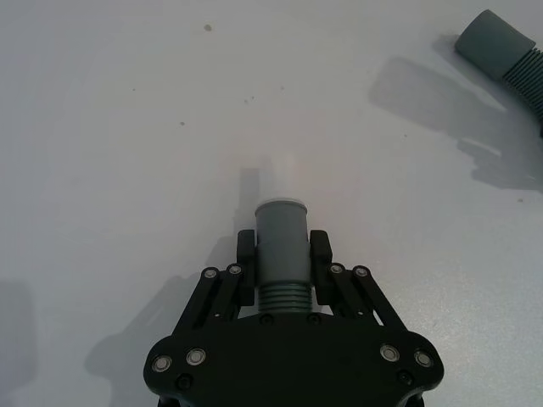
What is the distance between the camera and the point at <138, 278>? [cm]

It's roughly 16.8 cm from the lens.

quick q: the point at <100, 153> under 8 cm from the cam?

Nope

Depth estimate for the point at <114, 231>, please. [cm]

I'd estimate 17.4 cm.

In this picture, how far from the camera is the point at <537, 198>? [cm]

Close to 20.7 cm.

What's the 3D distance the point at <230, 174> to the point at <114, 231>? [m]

They're about 0.070 m apart.

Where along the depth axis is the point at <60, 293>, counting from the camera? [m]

Maybe 0.159 m.

